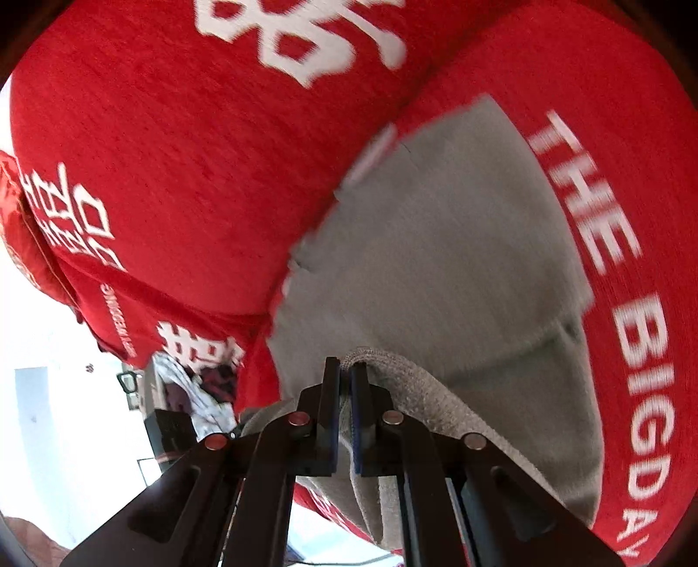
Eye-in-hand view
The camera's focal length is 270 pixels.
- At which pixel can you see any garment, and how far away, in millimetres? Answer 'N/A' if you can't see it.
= (436,240), 177 mm
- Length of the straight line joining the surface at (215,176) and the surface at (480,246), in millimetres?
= 260
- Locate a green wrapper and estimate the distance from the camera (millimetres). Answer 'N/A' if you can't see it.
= N/A
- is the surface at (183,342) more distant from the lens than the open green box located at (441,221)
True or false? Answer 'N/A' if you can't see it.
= N/A
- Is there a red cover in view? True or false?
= true
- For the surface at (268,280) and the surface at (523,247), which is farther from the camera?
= surface at (268,280)
